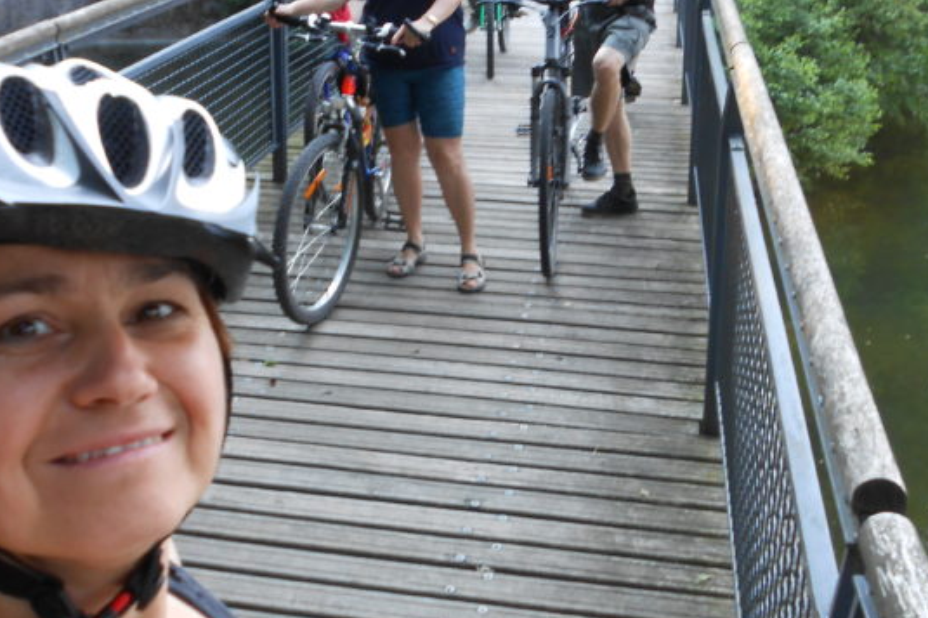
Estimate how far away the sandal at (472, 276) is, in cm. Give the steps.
Edges: (472, 252), (472, 294)
Real size ≈ 15.7 cm
Size in pixels = 294 - 252 = 42 px
Focal length ≈ 1120 px
Distance from the camera = focal length * real size / size in pixels = 1120 * 15.7 / 42 = 418.7 cm
